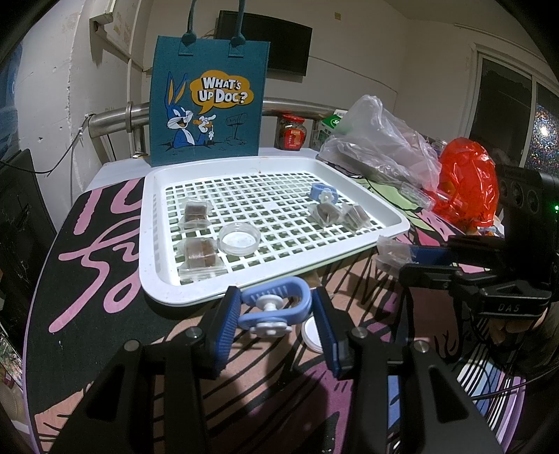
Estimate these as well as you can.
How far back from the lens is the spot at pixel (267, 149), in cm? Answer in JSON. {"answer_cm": 57.3}
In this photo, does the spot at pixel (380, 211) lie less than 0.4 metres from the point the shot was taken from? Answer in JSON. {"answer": true}
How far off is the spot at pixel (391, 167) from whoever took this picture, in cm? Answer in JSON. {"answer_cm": 43.9}
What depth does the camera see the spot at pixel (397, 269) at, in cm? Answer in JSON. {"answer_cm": 15.0}
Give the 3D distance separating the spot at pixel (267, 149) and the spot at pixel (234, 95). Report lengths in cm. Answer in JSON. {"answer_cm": 19.9}
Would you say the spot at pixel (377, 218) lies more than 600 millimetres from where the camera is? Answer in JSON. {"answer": false}
